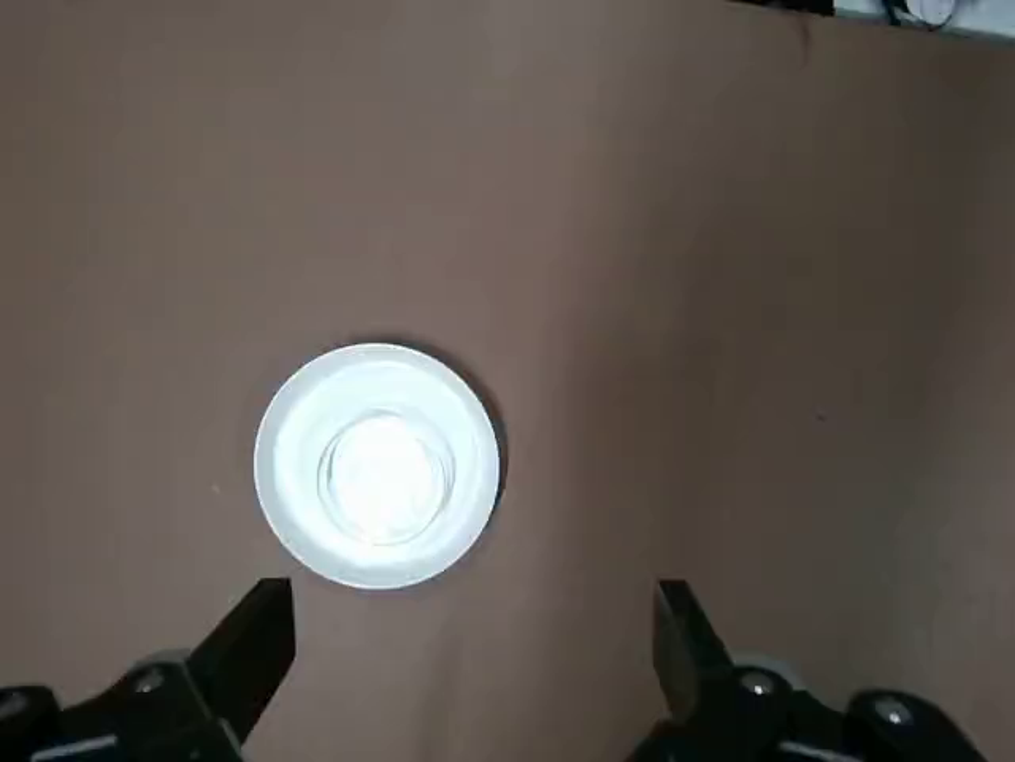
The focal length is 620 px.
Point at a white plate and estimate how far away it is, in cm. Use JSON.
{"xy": [378, 459], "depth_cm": 47.3}
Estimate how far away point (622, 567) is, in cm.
47.7
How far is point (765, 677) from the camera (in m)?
0.095
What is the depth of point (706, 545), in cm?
47.5
